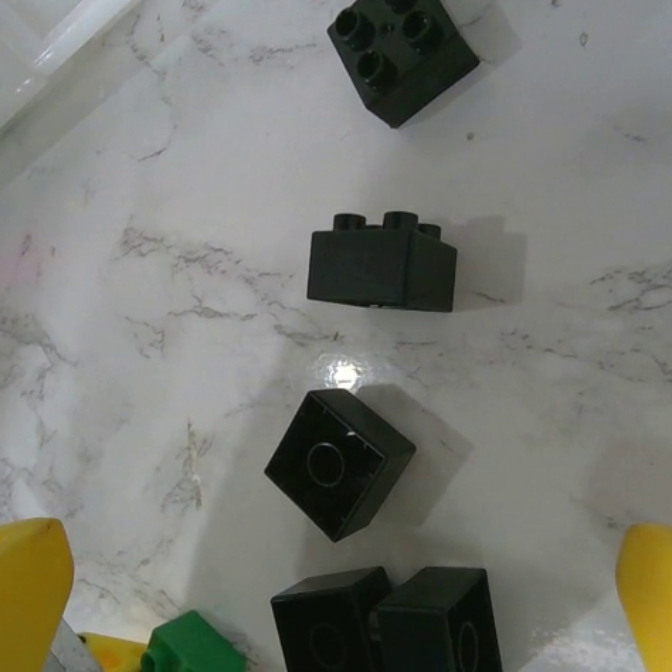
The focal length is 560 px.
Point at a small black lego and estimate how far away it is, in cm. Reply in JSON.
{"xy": [396, 264], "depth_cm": 14.0}
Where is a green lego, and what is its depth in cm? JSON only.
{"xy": [186, 644], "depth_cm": 20.4}
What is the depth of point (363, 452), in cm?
15.4
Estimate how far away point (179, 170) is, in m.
0.230
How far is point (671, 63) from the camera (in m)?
0.137
